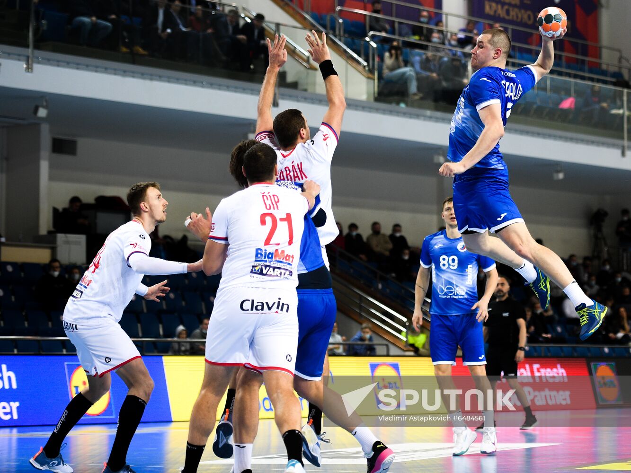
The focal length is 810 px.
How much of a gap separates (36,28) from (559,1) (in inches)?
719

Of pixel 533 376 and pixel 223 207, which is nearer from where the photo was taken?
pixel 223 207

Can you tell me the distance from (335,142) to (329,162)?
0.15 meters

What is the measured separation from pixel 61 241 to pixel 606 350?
39.0 ft

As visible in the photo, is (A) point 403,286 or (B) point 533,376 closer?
(B) point 533,376

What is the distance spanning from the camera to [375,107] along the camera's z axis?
1681 centimetres

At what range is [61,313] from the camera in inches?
537

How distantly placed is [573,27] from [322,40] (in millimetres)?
22631

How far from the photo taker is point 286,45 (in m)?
14.8

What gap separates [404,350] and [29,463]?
9988 mm

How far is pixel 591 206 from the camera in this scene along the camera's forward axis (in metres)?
26.7

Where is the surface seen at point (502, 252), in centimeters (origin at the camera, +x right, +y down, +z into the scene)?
(148, 13, 640)

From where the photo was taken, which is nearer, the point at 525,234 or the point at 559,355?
the point at 525,234

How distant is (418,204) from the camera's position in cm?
2369

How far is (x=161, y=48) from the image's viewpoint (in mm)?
14219

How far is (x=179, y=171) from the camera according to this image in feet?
66.5

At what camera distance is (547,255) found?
5988 millimetres

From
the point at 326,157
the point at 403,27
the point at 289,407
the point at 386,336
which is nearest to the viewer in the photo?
the point at 289,407

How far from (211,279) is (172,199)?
4.09 m

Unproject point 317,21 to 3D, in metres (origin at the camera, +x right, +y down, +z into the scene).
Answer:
(0.05, -5.30, 19.89)

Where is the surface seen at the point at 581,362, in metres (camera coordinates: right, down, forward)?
(4.91, 2.32, 14.97)

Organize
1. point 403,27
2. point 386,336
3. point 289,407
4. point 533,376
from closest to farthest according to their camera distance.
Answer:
point 289,407 < point 533,376 < point 386,336 < point 403,27

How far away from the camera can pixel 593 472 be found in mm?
5793
